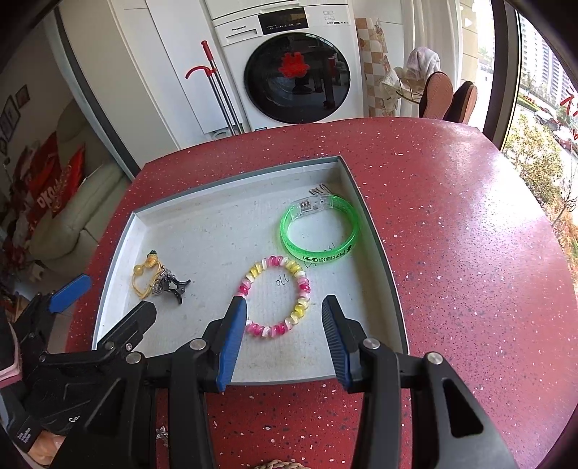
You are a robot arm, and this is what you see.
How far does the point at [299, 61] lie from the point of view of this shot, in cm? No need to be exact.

74

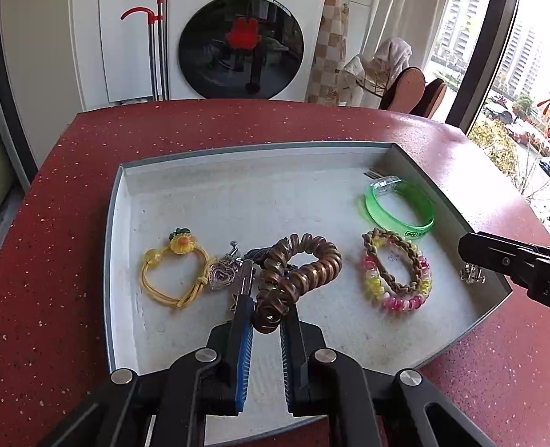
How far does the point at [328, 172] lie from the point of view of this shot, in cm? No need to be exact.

28

